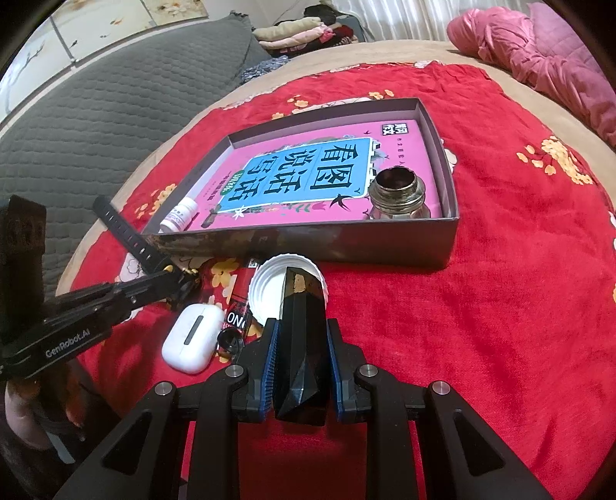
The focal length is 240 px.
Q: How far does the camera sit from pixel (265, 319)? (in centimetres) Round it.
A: 15cm
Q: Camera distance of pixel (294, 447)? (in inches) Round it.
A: 4in
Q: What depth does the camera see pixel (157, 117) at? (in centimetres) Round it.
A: 68cm
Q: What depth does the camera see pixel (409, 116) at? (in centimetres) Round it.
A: 24cm
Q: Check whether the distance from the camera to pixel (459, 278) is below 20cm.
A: yes
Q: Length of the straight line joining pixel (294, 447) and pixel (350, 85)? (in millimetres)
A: 552mm
